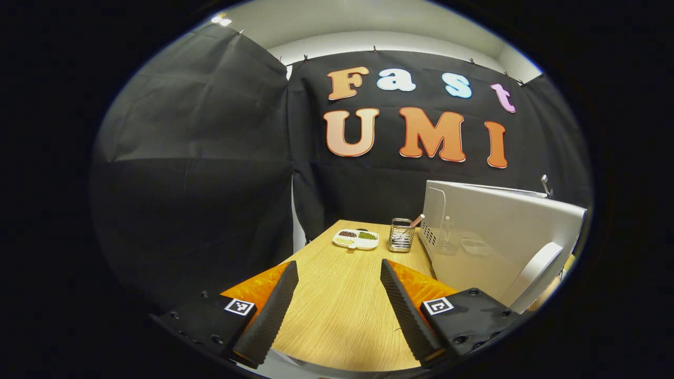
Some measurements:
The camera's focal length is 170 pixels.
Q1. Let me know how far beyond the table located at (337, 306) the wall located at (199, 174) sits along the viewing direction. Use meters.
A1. 0.212

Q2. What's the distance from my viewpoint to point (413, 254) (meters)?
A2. 0.487

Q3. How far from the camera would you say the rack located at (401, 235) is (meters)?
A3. 0.517

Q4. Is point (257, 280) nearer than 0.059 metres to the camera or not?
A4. no

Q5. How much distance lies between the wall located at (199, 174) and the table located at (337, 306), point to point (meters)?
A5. 0.624

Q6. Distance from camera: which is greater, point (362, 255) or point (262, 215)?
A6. point (262, 215)

